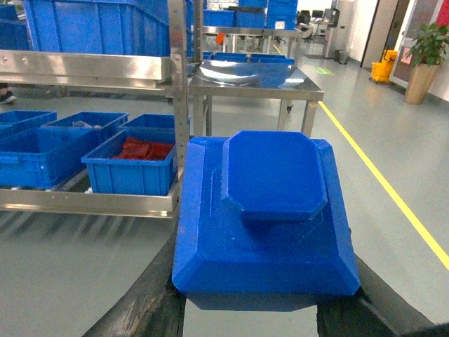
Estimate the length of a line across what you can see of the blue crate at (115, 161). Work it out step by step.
Real size: about 38.2 cm
Edges: (82, 160), (176, 164)
Size in pixels = sqrt((176 - 82)^2 + (164 - 160)^2) = 94 px
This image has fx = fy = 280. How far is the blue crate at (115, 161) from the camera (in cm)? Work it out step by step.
Depth = focal length * real size / size in pixels = 280 * 38.2 / 94 = 113.8 cm
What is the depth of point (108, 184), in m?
1.20
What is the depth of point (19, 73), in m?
0.92
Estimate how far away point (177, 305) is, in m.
0.07
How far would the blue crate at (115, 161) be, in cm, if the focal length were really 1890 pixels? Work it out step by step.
Depth = focal length * real size / size in pixels = 1890 * 38.2 / 94 = 768.1 cm
